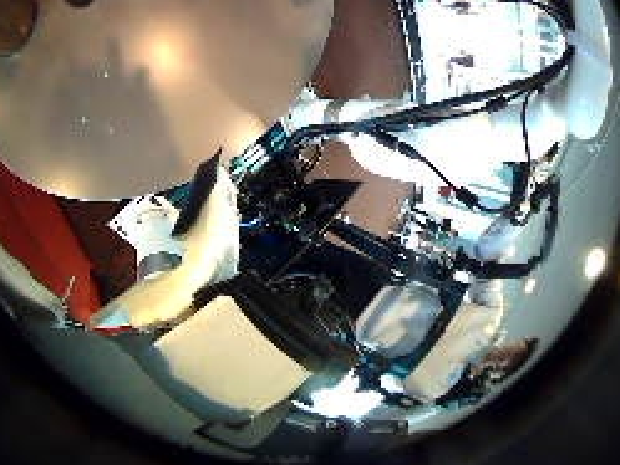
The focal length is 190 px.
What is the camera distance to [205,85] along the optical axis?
0.198m

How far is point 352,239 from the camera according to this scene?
0.821m

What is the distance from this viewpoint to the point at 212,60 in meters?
0.176

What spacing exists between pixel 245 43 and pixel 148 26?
0.545 ft

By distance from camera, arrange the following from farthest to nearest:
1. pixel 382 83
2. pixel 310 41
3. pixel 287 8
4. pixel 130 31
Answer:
pixel 382 83, pixel 310 41, pixel 287 8, pixel 130 31

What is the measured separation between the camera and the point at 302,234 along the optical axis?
33.8cm

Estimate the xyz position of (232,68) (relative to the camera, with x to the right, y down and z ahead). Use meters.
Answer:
(-0.128, -0.246, 0.203)

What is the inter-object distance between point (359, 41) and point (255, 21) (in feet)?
5.962

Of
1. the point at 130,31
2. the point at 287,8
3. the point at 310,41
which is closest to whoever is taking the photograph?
the point at 130,31

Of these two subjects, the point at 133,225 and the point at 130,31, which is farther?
the point at 133,225

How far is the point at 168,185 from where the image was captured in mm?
264

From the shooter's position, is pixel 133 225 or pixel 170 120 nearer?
pixel 170 120

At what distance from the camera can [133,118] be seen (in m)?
0.165

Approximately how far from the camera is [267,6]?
15.0 cm

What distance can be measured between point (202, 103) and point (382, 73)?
2.388m

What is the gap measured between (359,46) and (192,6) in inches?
75.25

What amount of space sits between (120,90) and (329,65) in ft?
5.097

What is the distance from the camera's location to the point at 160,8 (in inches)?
2.89

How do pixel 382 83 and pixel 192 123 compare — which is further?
pixel 382 83

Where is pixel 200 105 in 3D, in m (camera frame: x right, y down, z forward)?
(-0.174, -0.174, 0.215)

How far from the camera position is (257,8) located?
14.6 centimetres

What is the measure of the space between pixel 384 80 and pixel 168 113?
8.238 ft

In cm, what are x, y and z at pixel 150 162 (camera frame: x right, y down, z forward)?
(-24.4, -7.4, 22.3)
